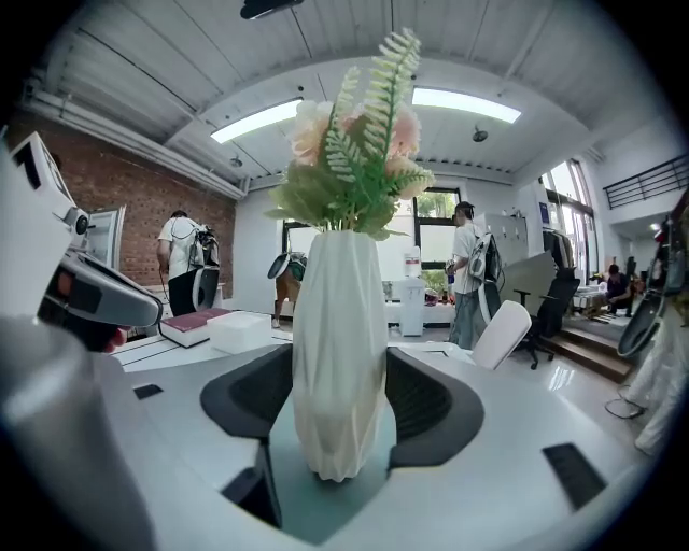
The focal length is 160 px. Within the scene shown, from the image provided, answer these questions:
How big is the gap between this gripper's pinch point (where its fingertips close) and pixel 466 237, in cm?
170.4

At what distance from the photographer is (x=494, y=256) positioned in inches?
45.56

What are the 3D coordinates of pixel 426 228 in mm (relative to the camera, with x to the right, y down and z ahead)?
(1528, -781, 2730)

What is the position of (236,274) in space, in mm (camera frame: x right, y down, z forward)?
(-2286, 77, 3120)

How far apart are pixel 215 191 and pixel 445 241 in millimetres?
4461

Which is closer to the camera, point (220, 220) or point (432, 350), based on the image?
point (432, 350)

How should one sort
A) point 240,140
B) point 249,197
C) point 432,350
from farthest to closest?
point 249,197
point 240,140
point 432,350

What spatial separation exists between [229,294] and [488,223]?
15.921ft

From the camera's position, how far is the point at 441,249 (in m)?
2.699

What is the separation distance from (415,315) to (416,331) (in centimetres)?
24.9

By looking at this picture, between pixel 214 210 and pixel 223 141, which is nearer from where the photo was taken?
pixel 223 141

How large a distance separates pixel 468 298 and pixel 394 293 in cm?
155.8

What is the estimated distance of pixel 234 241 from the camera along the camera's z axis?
10.182ft

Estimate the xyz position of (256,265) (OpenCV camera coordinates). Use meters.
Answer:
(-1.731, -0.122, 3.036)

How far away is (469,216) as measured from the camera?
1368 mm

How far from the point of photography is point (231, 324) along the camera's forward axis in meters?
0.322

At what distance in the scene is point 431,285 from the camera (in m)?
2.723

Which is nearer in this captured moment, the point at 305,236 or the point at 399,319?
the point at 399,319

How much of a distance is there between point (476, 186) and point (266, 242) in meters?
4.154

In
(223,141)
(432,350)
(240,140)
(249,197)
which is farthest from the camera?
(249,197)

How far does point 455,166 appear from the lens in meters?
2.245

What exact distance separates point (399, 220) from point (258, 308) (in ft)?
10.618

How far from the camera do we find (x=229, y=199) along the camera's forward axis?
2858 millimetres

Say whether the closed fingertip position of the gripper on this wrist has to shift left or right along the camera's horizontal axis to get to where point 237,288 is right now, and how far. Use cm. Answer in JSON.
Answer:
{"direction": "left", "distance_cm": 226.1}

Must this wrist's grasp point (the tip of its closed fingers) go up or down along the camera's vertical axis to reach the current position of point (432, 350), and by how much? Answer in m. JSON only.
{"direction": "down", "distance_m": 0.138}

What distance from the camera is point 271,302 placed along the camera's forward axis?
2.981m

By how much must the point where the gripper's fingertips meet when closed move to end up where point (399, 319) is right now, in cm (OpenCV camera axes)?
(87.4, 67.7, 225.1)
